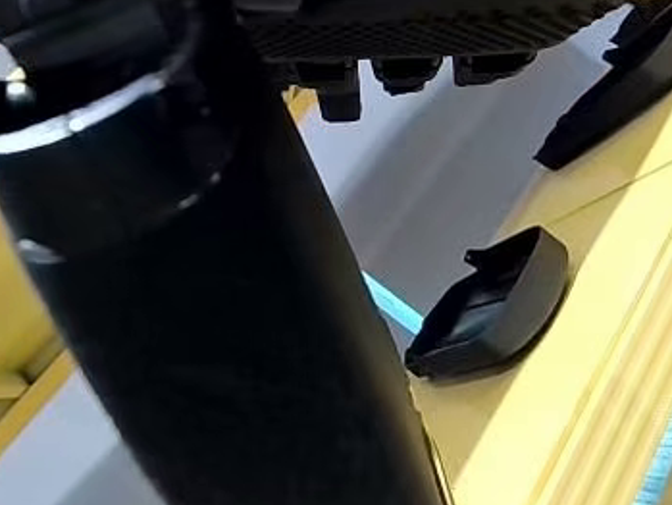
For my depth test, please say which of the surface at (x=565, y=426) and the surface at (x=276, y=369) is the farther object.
The surface at (x=565, y=426)

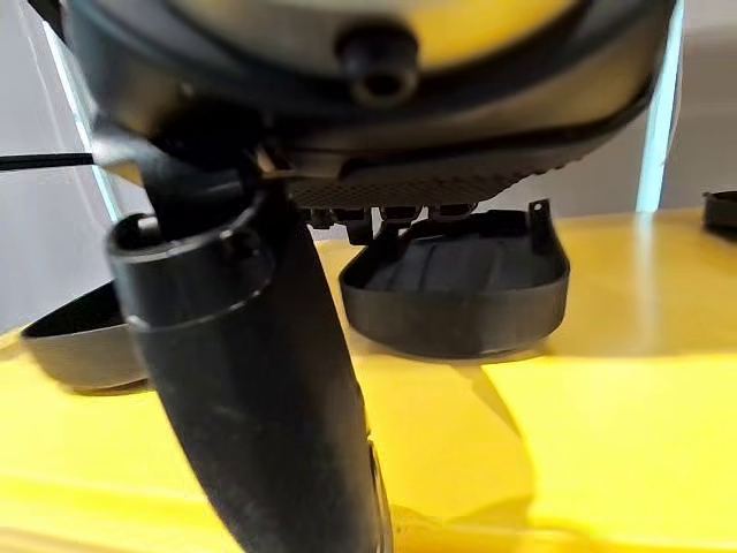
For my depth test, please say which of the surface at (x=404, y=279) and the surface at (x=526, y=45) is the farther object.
The surface at (x=404, y=279)

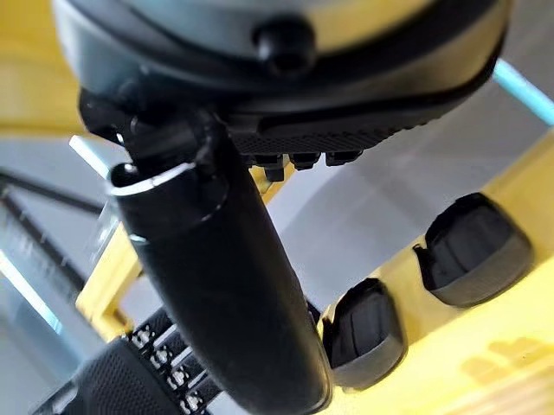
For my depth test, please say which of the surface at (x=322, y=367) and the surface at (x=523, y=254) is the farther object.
The surface at (x=523, y=254)

